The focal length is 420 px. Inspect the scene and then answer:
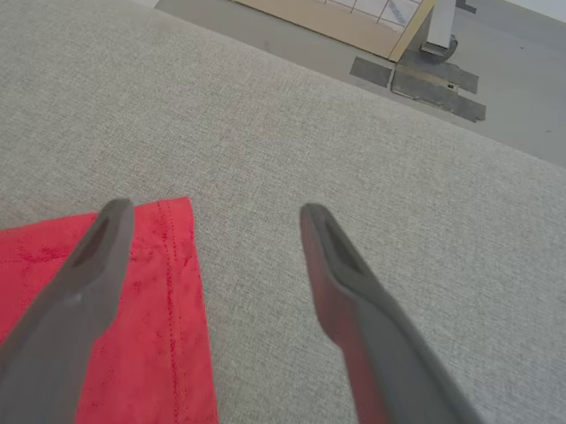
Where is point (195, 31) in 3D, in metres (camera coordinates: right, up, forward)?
(-0.065, 0.139, 0.308)

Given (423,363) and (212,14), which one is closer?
(423,363)

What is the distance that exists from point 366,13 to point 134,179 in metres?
0.666

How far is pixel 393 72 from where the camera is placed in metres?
0.814

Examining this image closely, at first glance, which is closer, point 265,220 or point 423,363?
point 423,363

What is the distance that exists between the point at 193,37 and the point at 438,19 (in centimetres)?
63.2

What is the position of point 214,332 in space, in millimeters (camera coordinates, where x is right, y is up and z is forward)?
(-33, -59, 209)

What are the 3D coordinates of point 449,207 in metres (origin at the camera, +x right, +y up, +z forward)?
(0.100, 0.004, 0.281)

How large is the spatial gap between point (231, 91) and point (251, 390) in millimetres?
185

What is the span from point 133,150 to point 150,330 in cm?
10.5

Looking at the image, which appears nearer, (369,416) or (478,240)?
(369,416)

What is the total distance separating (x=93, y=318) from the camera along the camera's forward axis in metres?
0.079

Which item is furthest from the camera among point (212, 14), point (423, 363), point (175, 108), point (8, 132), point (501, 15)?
point (501, 15)

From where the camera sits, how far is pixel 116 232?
91mm

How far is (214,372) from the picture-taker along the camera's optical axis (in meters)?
0.202

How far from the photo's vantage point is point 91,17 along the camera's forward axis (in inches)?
11.21

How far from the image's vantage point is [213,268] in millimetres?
222

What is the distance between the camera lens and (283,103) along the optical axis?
0.958 ft

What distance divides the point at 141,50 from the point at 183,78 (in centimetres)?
4.0

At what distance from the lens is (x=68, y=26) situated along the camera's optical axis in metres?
0.274

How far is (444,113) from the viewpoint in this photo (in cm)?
79.4

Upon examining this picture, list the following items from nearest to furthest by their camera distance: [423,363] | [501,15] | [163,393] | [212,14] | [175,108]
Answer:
[423,363] < [163,393] < [175,108] < [212,14] < [501,15]

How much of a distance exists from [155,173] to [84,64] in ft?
0.330
